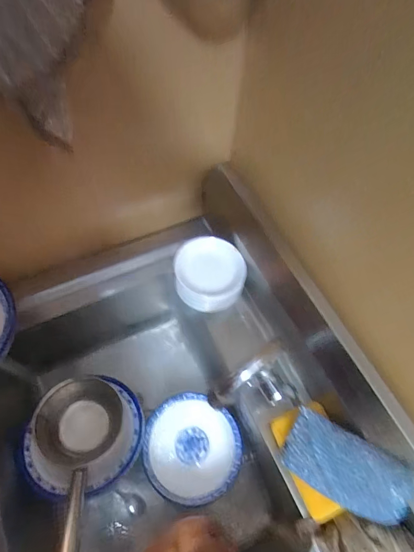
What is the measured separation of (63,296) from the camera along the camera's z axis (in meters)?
0.490

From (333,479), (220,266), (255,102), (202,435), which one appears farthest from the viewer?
(202,435)

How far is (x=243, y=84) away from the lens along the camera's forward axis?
47.3 centimetres

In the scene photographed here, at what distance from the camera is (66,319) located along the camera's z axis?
1.630 ft

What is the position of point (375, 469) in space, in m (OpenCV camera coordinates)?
(0.169, 0.194, 0.329)

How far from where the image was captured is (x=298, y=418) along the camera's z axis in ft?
1.278

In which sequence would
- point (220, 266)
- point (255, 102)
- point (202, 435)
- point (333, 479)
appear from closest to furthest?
point (333, 479), point (220, 266), point (255, 102), point (202, 435)

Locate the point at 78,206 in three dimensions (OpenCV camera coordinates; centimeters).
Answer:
(-19.6, -10.6, 49.8)

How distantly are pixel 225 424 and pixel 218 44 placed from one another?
0.572m

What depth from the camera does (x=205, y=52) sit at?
0.390m

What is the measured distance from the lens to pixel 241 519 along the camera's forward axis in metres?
0.512

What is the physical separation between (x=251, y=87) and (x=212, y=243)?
0.780 ft

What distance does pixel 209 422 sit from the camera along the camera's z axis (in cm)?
58.5

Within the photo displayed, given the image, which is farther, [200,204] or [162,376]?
[162,376]

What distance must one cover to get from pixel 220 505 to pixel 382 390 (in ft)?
1.112

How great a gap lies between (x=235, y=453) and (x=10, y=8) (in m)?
0.582

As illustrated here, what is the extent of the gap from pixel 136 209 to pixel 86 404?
13.03 inches

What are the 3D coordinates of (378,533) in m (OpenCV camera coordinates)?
(0.172, 0.258, 0.328)

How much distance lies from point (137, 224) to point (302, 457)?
1.355ft

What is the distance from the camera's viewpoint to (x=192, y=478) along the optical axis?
53.8 cm

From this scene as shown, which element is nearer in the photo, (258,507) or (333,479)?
(333,479)

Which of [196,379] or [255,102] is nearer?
[255,102]

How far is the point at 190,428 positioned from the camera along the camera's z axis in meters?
0.578
